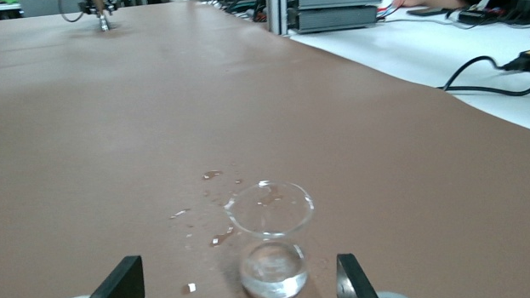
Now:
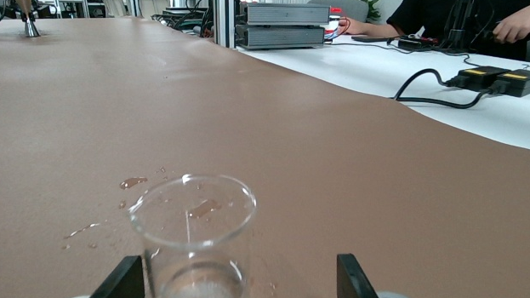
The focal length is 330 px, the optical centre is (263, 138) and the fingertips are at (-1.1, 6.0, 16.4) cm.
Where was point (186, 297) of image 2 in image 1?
[262, 266]
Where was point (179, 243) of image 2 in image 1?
[259, 233]
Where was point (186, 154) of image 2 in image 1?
[251, 149]
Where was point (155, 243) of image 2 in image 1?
[242, 230]
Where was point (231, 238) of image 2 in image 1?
[295, 231]
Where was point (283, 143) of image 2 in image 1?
[334, 138]
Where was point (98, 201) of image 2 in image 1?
[187, 190]
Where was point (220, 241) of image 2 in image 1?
[288, 233]
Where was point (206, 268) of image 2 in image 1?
[275, 246]
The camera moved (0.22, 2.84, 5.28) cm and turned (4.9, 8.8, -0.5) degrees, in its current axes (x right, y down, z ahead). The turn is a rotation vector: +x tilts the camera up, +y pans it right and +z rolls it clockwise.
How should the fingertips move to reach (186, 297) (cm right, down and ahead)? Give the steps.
Same point in image 1: (262, 266)
Lens distortion: small
Without the rotation = (262, 266) rotated by (-4.9, -8.8, 0.5) degrees = (209, 301)
Parallax in x = 209 - 186 = 23 px
Pixels from centre = 209 - 263 = -54 px
Depth = (focal length × move right - pixels from centre × move ahead) / parallax = (330 × 0.22 - (-54) × 5.28) / 23 = (72.6 - (-285.12)) / 23 = 357.72 / 23 = 15.6 cm
Right of the camera = (x - centre x) × depth / focal length = (186 - 263) × 15.6 / 330 = -3.6 cm
Down from the camera = (y - centre y) × depth / focal length = (297 - 138) × 15.6 / 330 = 7.5 cm
From the fingertips = (right, down, depth) - fingertips = (-3.6, 7.5, 15.6) - (-1.1, 6.0, 16.4) = (-2.5, 1.5, -0.8) cm
Would the fingertips close on that exact spot? maybe
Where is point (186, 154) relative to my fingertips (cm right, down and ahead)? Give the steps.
Same point in image 1: (251, 149)
Lens distortion: small
Without the rotation = (251, 149) rotated by (-4.9, -8.8, 0.5) degrees = (199, 178)
Parallax in y = 178 - 154 = 24 px
Pixels from centre = 178 - 138 = 40 px
Depth = (focal length × move down - pixels from centre × move ahead) / parallax = (330 × 2.84 - 40 × 5.28) / 24 = (937.2 - 211.2) / 24 = 726 / 24 = 30.2 cm
Right of the camera = (x - centre x) × depth / focal length = (186 - 263) × 30.2 / 330 = -7.0 cm
Down from the camera = (y - centre y) × depth / focal length = (154 - 138) × 30.2 / 330 = 1.5 cm
From the fingertips = (right, down, depth) - fingertips = (-7.0, 1.5, 30.2) - (-1.1, 6.0, 16.4) = (-5.9, -4.5, 13.8) cm
Would the fingertips close on that exact spot? no
